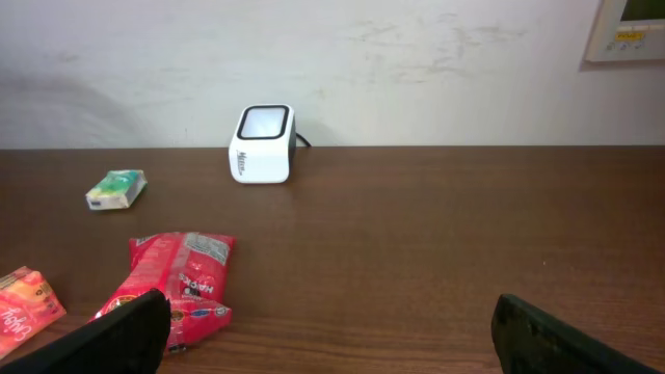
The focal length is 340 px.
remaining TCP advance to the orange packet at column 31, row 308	14.1 cm.
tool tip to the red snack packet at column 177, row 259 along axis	17.8 cm.
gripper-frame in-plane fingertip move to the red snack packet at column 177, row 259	14.0 cm left and 11.7 cm down.
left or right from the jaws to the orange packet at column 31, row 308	Left.
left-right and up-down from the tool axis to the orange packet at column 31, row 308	25.4 cm left and 14.1 cm down.
